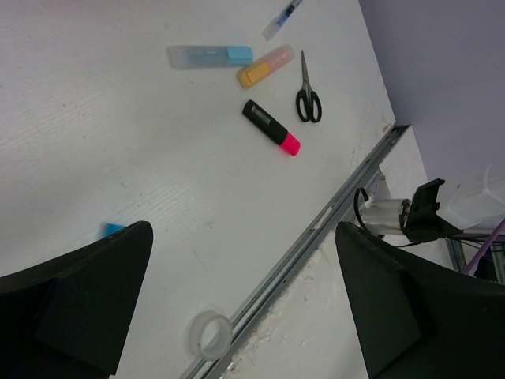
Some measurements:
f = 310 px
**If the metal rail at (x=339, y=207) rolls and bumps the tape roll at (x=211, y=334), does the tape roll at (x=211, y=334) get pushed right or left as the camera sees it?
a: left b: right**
a: left

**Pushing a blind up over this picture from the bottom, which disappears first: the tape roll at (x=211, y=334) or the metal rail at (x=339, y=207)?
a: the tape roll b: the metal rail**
a: the tape roll

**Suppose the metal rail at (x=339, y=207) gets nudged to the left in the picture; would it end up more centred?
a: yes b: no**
a: yes

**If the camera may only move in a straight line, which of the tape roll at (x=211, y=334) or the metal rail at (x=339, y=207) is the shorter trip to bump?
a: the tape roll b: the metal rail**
a: the tape roll

